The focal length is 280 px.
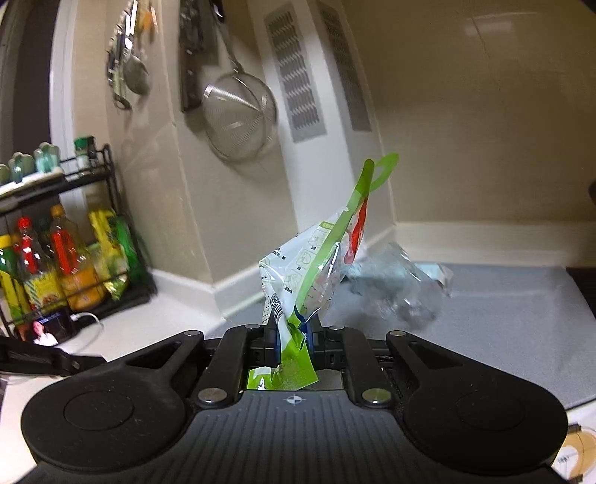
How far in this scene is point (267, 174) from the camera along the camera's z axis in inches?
20.74

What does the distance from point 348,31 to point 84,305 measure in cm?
87.9

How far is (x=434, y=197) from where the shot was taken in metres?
0.531

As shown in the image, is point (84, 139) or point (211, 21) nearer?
point (211, 21)

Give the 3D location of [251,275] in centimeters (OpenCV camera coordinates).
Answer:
(-8.6, 4.3, 48.7)

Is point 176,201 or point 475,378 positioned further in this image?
point 176,201

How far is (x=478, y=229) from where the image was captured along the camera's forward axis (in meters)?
0.480

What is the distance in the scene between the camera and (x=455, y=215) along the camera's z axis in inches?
20.19

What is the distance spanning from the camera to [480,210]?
0.474m

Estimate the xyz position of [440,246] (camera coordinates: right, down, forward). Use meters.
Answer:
(0.297, -0.010, 0.541)

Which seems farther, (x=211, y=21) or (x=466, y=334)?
(x=211, y=21)

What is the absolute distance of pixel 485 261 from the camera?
477 mm

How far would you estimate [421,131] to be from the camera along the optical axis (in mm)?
501

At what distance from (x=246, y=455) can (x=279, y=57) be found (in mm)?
612

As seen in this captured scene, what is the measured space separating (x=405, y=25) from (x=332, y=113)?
0.949 feet

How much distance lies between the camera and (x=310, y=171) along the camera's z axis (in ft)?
1.737

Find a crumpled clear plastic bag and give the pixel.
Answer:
(395,290)

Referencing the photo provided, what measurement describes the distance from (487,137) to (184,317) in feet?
2.208
